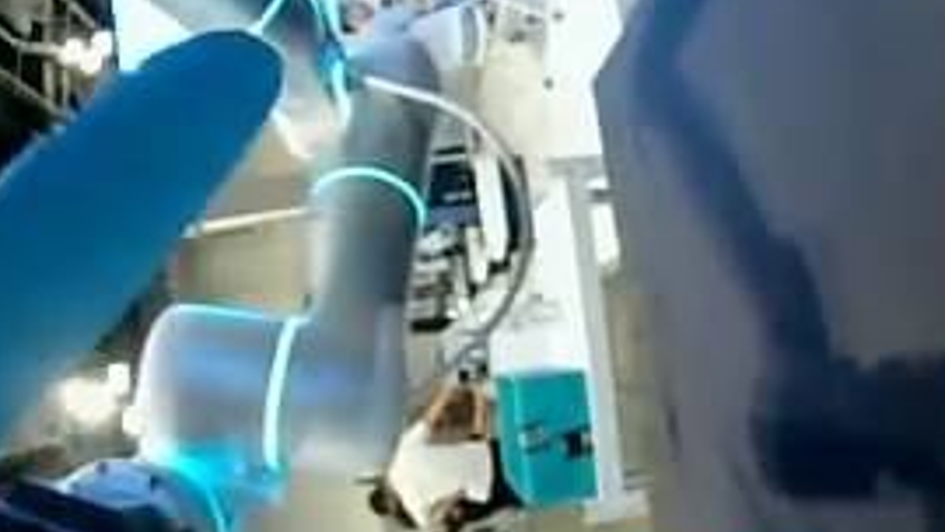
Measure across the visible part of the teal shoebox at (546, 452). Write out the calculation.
True span ~ 29.3 cm
Edges: (538, 371), (552, 504)
Span in pixels = sqrt((552 - 538)**2 + (504 - 371)**2) = 134 px
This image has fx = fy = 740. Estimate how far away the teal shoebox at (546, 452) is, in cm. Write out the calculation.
Distance from the camera = focal length * true span / span in pixels = 740 * 29.3 / 134 = 161.8 cm
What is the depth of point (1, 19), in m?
4.632
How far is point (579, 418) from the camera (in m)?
1.607
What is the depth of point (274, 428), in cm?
47.1
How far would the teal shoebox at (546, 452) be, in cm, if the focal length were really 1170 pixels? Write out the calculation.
Distance from the camera = focal length * true span / span in pixels = 1170 * 29.3 / 134 = 255.8 cm
